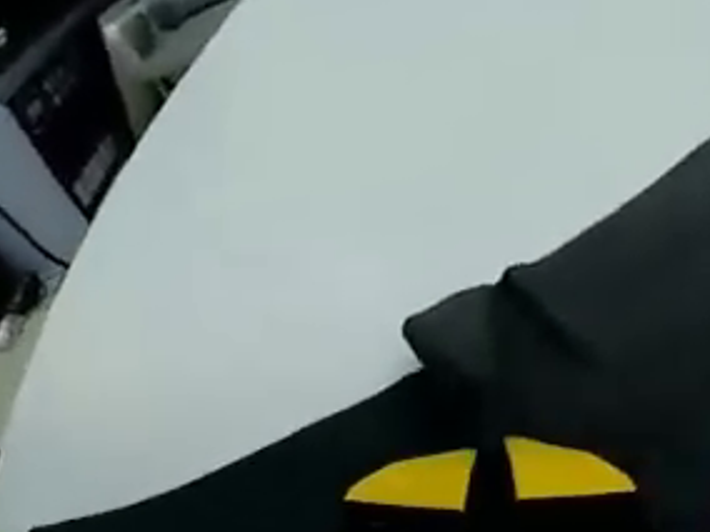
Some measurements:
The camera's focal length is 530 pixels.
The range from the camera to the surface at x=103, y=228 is 30 cm.
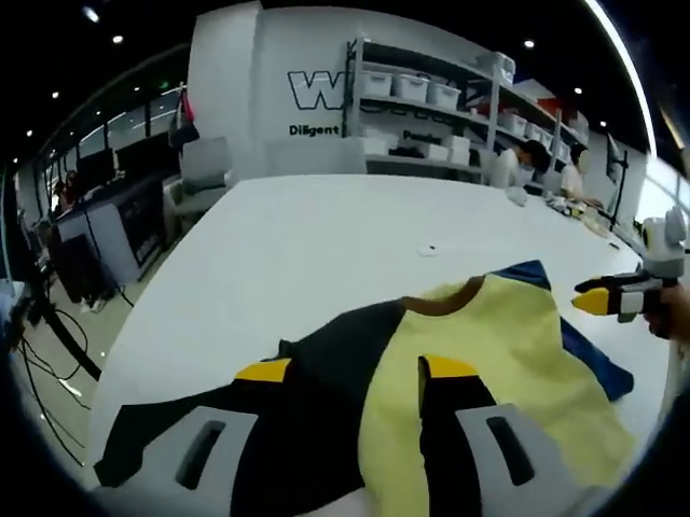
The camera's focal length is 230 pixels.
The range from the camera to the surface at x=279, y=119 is 200 cm.
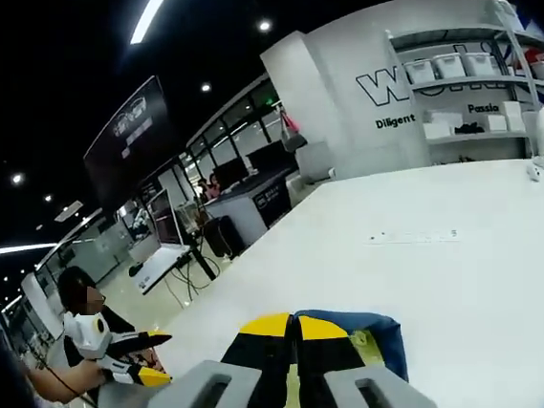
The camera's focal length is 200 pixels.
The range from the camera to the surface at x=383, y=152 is 100 cm.
